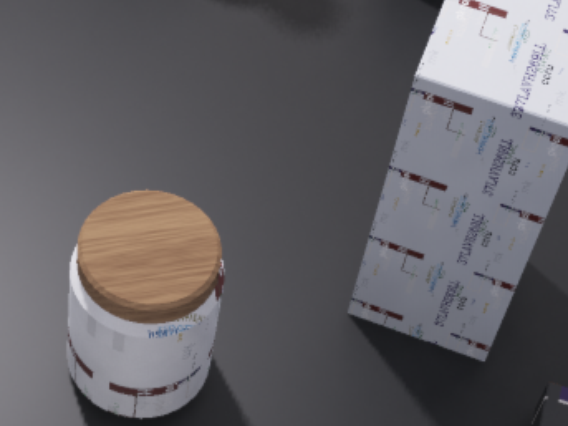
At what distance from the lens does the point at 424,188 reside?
0.77 meters

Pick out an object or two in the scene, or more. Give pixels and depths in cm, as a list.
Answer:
- jar (144, 304): 73.5 cm
- box (479, 156): 73.9 cm

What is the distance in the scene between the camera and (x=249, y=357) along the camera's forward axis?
841mm

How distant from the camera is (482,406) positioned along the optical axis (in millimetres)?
842

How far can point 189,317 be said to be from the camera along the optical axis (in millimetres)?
753

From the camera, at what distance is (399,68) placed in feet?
3.15

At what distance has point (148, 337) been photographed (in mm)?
748

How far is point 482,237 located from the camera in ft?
2.56

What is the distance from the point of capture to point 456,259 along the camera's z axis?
799 mm
